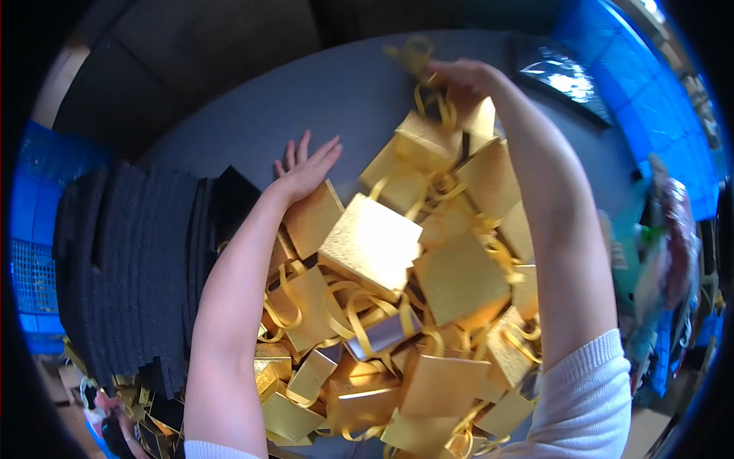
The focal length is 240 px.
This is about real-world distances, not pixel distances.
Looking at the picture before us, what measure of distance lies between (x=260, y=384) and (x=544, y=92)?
0.762 m

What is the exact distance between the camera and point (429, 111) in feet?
1.194

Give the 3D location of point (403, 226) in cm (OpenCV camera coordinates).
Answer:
(3.2, -0.9, 28.4)

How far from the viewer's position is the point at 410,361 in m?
0.271

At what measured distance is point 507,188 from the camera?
306 mm

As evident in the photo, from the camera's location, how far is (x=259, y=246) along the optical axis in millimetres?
244

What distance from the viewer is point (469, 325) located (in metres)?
0.289

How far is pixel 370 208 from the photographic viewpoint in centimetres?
28.0

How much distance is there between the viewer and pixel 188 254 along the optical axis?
28.5 centimetres

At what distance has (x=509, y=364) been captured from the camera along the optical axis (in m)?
0.245

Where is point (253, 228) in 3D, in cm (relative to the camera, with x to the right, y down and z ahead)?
(-14.1, -0.6, 24.5)

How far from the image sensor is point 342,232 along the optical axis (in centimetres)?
26.1

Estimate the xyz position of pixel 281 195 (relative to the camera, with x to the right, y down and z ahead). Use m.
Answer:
(-0.123, -0.049, 0.287)

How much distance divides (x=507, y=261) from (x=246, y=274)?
34.2 cm

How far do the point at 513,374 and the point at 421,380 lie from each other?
13.1cm
